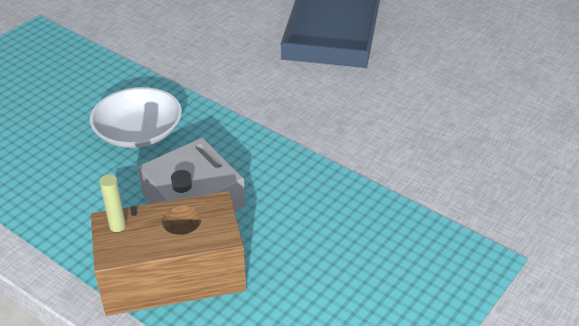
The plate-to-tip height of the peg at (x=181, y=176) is 0.011 m.
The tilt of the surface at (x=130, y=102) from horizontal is 44 deg.
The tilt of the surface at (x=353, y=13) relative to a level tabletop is 0 deg.
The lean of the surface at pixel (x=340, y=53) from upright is 2 deg.
